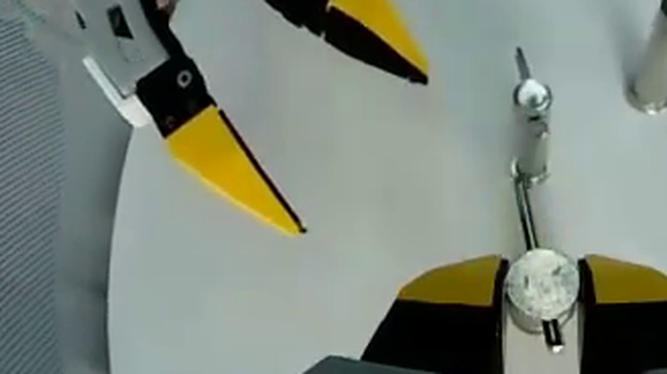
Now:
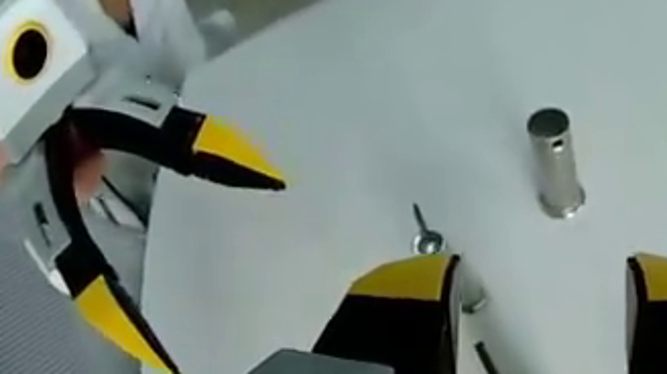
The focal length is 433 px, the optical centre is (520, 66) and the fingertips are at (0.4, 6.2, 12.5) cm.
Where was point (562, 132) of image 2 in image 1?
out of view
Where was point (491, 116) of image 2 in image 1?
out of view
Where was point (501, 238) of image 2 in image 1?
[580, 112]
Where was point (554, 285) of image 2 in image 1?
[621, 178]
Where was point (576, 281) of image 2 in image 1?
[643, 181]
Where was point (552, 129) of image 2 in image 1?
out of view
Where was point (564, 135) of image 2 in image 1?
out of view
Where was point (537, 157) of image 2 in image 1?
[655, 42]
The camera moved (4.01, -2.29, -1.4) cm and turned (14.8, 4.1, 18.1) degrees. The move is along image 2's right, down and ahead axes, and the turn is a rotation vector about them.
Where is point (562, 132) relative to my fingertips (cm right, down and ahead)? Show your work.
Same point in image 1: out of view, so can't triangulate
Depth by eye ≈ 18.5 cm
Right of the camera = (x - centre x) · depth / focal length = (562 - 520) · 18.5 / 433 = 1.8 cm
Down from the camera = (y - centre y) · depth / focal length = (132 - 66) · 18.5 / 433 = 2.8 cm
From the fingertips = (right, down, depth) - fingertips = (1.8, 2.8, 18.5) - (0.4, 6.2, 12.5) = (1.4, -3.4, 6.0) cm
Is that point where the fingertips would close? no
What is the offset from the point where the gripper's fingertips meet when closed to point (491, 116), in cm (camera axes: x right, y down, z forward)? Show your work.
Same point in image 1: out of view, so can't triangulate
Depth by eye ≈ 29.1 cm
Right of the camera = (x - centre x) · depth / focal length = (491 - 520) · 29.1 / 433 = -1.9 cm
Down from the camera = (y - centre y) · depth / focal length = (116 - 66) · 29.1 / 433 = 3.4 cm
From the fingertips = (right, down, depth) - fingertips = (-1.9, 3.4, 29.1) - (0.4, 6.2, 12.5) = (-2.3, -2.8, 16.6) cm
Is that point where the fingertips would close? no
